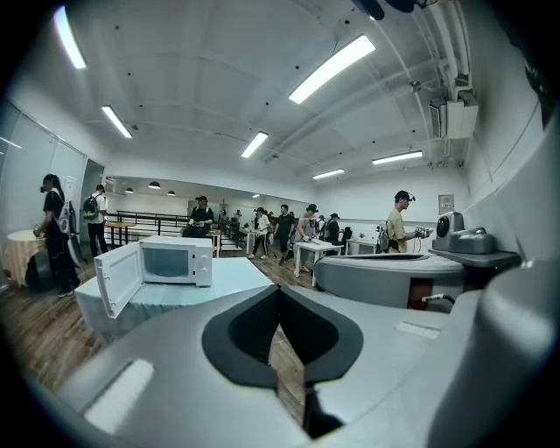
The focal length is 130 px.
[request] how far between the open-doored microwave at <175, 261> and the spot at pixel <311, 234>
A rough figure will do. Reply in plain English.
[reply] Straight-line distance, the open-doored microwave at <175, 261> to the spot at pixel <311, 234>: 2.5 m.
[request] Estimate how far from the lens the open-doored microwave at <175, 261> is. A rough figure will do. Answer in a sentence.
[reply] The open-doored microwave at <175, 261> has a depth from the camera of 0.8 m.
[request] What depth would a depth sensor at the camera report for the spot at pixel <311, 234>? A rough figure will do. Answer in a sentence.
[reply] The estimated depth of the spot at pixel <311, 234> from the camera is 2.9 m.
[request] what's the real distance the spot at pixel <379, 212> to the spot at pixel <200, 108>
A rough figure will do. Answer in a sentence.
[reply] The estimated distance from the spot at pixel <200, 108> to the spot at pixel <379, 212> is 5.9 m.
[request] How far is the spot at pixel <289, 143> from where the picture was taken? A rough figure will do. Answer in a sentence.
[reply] The camera's distance to the spot at pixel <289, 143> comes out to 3.4 m.
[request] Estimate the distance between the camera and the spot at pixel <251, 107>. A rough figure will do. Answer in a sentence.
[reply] In this image, the depth of the spot at pixel <251, 107> is roughly 2.4 m.
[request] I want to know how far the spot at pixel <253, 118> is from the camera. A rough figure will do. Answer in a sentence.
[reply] Looking through the camera, the spot at pixel <253, 118> is about 2.7 m away.
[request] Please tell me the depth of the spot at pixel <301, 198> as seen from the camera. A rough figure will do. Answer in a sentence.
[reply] From where the picture was taken, the spot at pixel <301, 198> is about 5.7 m away.
